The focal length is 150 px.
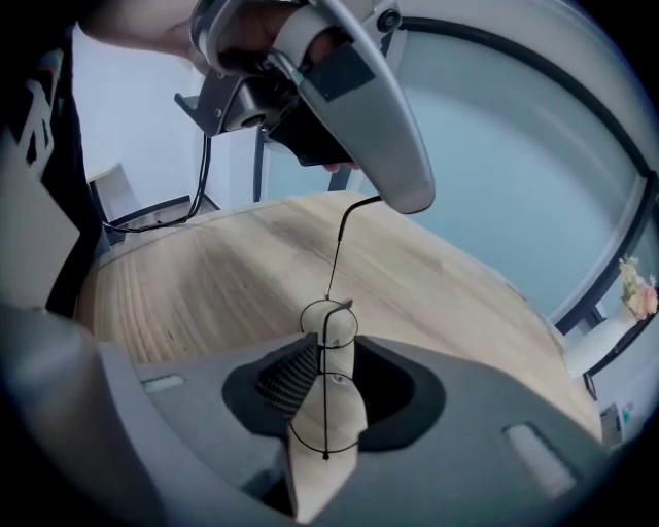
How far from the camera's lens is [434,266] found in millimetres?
274

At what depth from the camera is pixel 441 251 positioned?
34.3 cm

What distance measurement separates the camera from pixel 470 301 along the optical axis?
0.707ft

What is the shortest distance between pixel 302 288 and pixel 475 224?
91.9cm

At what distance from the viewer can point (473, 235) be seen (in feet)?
2.112

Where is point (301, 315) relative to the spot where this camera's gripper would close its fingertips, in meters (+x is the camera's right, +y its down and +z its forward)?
(-0.021, -0.001, 0.036)

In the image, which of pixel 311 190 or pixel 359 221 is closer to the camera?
pixel 359 221

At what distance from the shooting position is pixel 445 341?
0.482ft

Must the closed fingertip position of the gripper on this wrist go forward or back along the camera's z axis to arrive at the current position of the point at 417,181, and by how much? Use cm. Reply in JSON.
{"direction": "back", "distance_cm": 5.1}

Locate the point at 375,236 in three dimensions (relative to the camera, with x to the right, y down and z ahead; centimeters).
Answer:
(9.1, -5.0, 31.0)

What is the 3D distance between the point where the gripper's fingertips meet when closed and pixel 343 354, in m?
0.036

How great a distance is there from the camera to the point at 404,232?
371 millimetres

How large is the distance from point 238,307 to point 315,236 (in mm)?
166

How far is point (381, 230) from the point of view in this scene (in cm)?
34.4

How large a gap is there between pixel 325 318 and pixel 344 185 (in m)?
0.970

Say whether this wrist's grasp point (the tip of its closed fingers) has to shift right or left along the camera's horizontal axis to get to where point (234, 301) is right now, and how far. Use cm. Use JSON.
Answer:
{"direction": "left", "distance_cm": 8.7}

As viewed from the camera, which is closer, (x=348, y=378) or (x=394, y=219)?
(x=348, y=378)

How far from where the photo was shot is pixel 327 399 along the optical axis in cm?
9.1

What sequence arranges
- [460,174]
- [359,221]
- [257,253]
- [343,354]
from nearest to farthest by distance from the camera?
[343,354]
[257,253]
[359,221]
[460,174]

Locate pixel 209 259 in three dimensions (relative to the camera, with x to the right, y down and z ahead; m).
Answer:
(-0.151, -0.001, 0.166)

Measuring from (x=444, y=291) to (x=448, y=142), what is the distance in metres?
0.809

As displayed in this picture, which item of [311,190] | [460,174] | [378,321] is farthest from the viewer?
[311,190]

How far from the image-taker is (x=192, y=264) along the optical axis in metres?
0.153

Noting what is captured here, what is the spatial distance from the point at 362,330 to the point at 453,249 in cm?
41.4

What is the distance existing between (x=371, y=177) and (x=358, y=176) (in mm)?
999

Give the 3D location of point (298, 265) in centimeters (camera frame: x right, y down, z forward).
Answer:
(-4.2, 0.6, 19.6)

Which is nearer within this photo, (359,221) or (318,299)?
(318,299)
